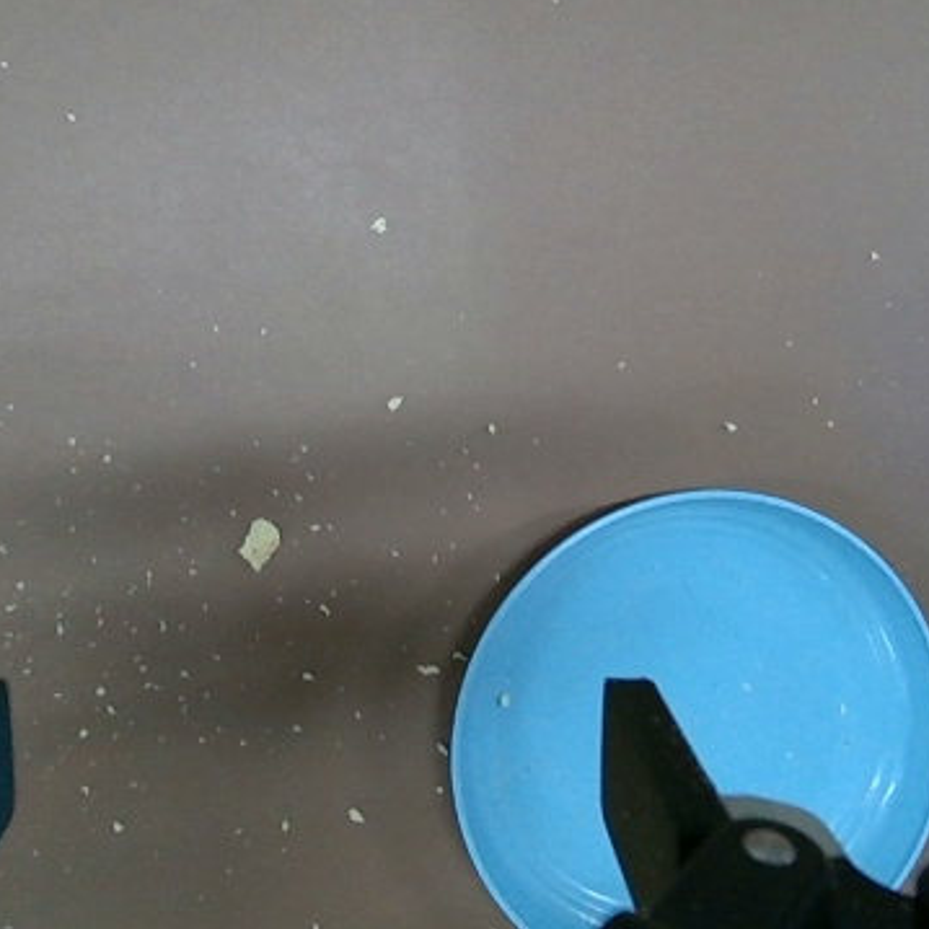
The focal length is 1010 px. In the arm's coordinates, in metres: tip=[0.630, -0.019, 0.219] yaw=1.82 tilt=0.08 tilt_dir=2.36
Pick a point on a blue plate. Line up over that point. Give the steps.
Blue plate: at (782, 640)
Spot straight below the gripper: (308, 455)
Offset right in the image: about 0.190 m
Offset up in the image: about -0.081 m
Image right, in the arm's axes = (cos(yaw), sin(yaw)) = (cos(1.82), sin(1.82)) = (-0.247, 0.969)
Image up, in the arm's axes = (-sin(yaw), cos(yaw)) = (-0.969, -0.247)
Move = offset right * image right + offset up * image up = 0.190 * (-0.247, 0.969) + (-0.081) * (-0.969, -0.247) = (0.032, 0.204) m
Target = tip + move = (0.630, -0.019) + (0.032, 0.204) = (0.662, 0.185) m
Distance to move = sqrt(0.032^2 + 0.204^2) = 0.206 m
Lined up to begin with (within 0.02 m)? 0.206 >= 0.02, so no
